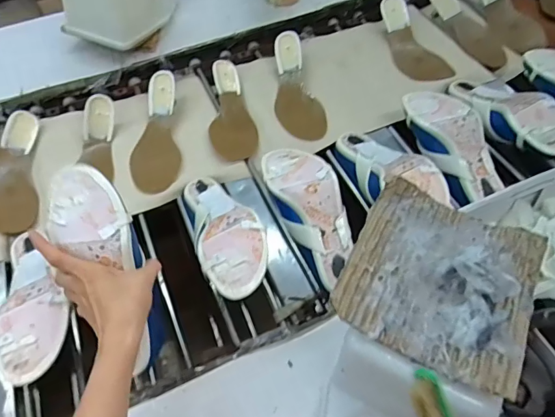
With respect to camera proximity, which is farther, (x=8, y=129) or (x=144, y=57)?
(x=144, y=57)

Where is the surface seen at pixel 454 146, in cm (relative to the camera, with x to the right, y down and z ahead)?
(27.8, -9.7, 70.9)

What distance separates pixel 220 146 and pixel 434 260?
0.479m

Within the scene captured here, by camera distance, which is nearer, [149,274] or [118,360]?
[118,360]

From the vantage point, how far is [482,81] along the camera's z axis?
2.878 ft

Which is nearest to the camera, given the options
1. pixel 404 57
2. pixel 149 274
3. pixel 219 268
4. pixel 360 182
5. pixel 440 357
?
pixel 440 357

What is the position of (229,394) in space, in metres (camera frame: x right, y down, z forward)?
(-0.055, 0.212, 0.506)

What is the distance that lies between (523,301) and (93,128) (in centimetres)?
71.5

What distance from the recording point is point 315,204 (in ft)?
2.078

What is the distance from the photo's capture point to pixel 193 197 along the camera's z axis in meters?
0.693

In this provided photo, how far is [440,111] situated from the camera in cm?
72.4

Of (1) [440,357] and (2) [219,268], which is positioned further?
(2) [219,268]

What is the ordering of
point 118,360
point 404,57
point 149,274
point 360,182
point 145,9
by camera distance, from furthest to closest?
1. point 404,57
2. point 145,9
3. point 360,182
4. point 149,274
5. point 118,360

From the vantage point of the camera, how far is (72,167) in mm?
497

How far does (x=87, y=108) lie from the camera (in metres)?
0.788

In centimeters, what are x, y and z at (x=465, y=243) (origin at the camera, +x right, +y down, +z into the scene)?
(17.8, 3.3, 42.9)

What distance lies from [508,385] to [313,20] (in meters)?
0.891

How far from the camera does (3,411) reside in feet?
1.840

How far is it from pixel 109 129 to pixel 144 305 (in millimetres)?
459

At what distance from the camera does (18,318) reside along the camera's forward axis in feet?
1.718

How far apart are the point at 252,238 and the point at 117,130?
39.2 centimetres

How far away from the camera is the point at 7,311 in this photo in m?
0.529

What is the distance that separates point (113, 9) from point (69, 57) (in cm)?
19.9
